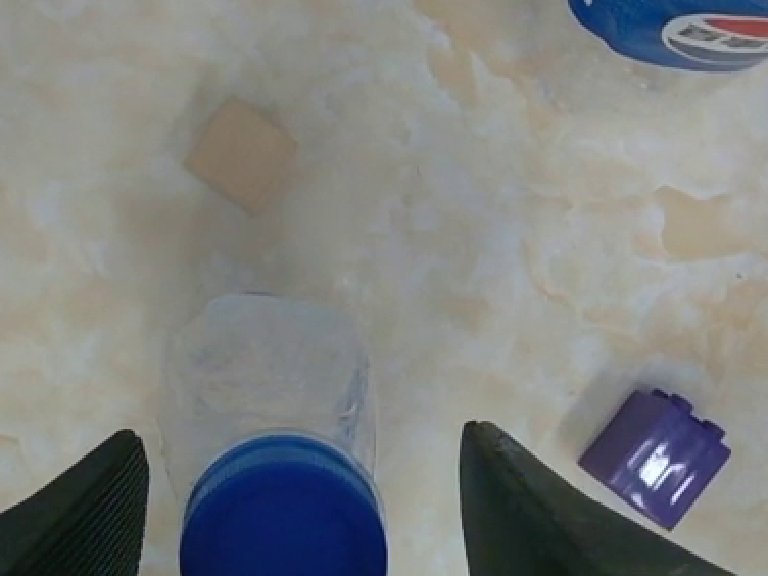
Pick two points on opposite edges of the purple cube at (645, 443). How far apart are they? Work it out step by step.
Physical span: about 4.0 cm
Edges: (613, 418), (703, 489)
Apparent span = sqrt((703 - 613)^2 + (489 - 418)^2) = 115 px
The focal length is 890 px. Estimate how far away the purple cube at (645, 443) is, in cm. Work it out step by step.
Depth = focal length * physical span / apparent span = 890 * 4.0 / 115 = 31.0 cm
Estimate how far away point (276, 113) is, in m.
0.343
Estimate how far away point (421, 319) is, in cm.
34.9
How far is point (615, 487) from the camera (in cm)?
32.2
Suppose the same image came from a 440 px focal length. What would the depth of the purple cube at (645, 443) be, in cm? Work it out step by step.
Depth = focal length * physical span / apparent span = 440 * 4.0 / 115 = 15.3 cm
